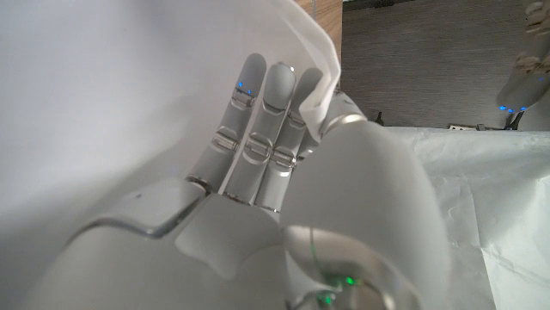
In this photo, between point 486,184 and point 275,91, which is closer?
point 275,91

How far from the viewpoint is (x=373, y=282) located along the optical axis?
0.049 meters

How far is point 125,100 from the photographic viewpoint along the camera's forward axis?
0.140 meters

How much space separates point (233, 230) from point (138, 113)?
13.9cm

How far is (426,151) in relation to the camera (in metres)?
0.671

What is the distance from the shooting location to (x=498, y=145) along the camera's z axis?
1.949 feet

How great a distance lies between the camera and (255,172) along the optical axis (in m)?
0.109

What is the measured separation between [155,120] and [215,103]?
6.7 cm

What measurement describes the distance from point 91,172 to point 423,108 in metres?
1.968

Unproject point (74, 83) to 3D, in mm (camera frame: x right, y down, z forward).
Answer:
(-125, -44, 117)

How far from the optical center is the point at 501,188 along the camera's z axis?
463 mm

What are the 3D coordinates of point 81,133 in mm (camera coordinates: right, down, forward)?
(-127, -17, 123)

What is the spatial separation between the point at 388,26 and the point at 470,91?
72.5cm

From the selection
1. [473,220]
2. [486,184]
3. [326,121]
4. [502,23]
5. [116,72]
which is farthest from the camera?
[502,23]

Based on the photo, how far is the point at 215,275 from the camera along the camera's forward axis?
52mm

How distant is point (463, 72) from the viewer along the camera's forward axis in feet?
4.393

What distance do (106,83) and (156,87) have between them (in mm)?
33

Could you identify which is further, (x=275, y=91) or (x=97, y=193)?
(x=97, y=193)

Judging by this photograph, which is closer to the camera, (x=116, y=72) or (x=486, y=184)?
(x=116, y=72)

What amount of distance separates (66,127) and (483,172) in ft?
2.626

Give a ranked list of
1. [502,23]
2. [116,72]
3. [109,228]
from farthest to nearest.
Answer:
1. [502,23]
2. [116,72]
3. [109,228]

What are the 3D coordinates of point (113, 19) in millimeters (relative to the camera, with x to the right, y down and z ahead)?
(-110, -87, 127)

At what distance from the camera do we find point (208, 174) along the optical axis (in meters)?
0.095
